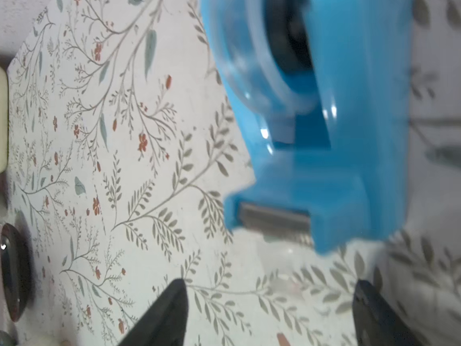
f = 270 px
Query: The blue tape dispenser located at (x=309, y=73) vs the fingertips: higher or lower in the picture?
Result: Higher.
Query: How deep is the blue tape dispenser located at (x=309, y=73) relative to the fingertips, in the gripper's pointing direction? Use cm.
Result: Approximately 1 cm.
